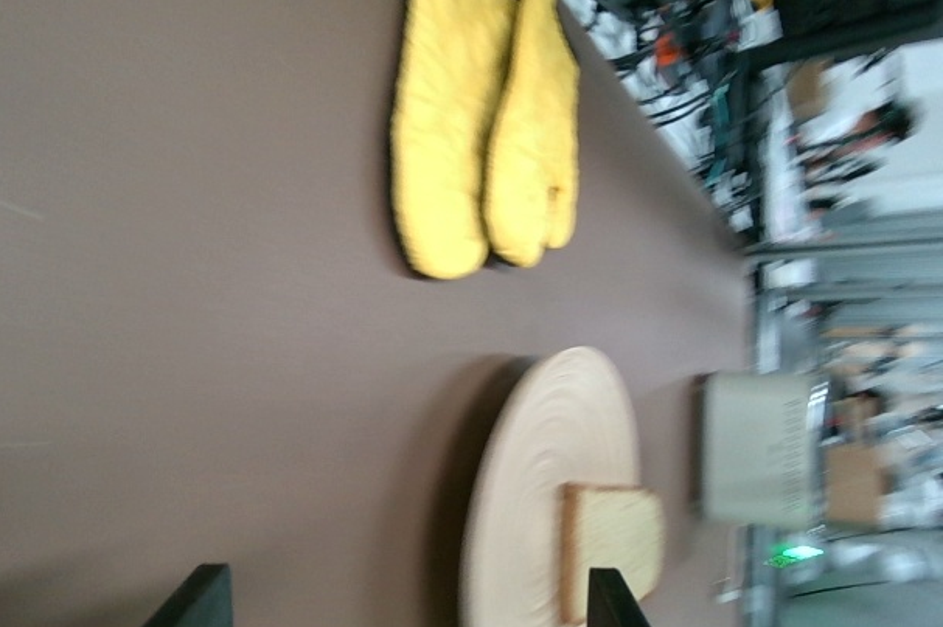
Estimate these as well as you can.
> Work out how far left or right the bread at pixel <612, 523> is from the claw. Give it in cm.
15.1 cm to the right
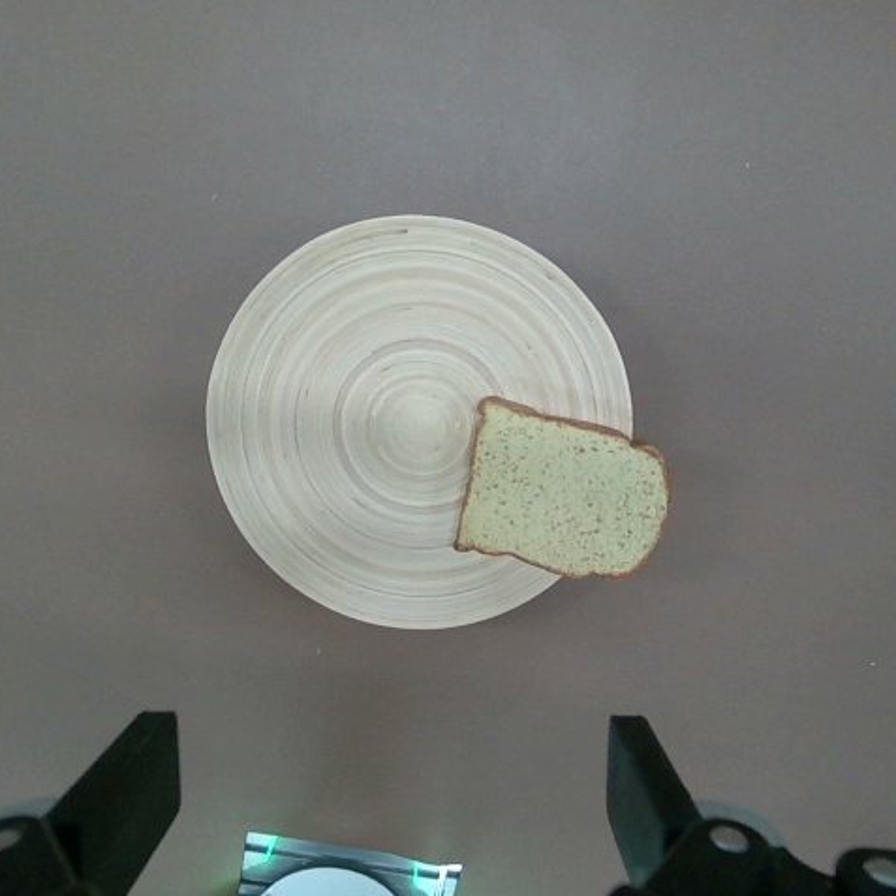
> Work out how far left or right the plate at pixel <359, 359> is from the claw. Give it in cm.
5.1 cm to the left
